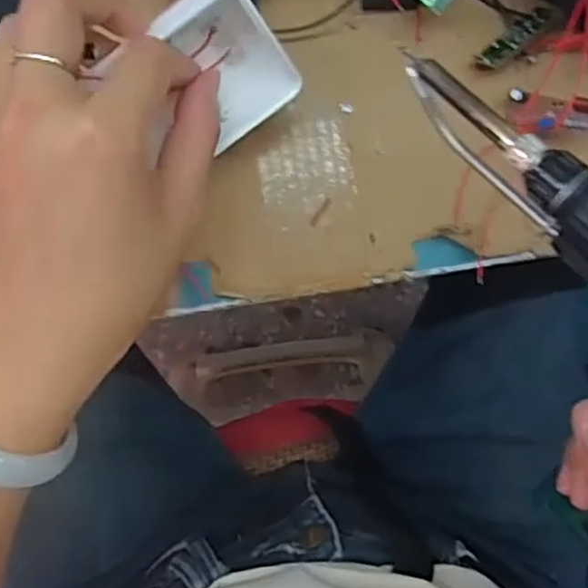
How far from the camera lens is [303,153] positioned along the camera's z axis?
0.331m

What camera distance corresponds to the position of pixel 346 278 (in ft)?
1.084

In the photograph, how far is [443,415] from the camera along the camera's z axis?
0.489 metres

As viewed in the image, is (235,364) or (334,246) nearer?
(334,246)

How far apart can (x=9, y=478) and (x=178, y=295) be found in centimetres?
11.2

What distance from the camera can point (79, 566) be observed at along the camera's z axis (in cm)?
49.5

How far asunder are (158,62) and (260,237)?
111 millimetres

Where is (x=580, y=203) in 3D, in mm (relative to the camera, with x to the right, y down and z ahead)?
(87, -28, 204)

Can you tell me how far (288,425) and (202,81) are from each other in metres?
0.436

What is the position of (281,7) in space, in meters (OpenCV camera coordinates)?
(-0.006, -0.140, 0.324)

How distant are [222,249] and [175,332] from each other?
0.783 meters

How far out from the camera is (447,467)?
1.590ft

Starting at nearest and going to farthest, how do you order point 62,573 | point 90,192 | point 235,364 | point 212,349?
1. point 90,192
2. point 62,573
3. point 235,364
4. point 212,349

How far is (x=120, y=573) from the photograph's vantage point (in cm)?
49.1

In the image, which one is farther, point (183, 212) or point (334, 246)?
point (334, 246)

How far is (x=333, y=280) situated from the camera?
330mm

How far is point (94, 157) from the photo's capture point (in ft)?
0.696

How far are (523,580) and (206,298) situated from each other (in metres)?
0.287

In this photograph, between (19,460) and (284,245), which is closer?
(19,460)

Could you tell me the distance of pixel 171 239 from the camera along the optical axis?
25.3cm

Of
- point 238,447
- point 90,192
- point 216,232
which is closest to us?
point 90,192

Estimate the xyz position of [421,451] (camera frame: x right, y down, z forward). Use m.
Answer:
(0.091, 0.110, 0.496)

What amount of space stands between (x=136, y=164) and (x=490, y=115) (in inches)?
4.68
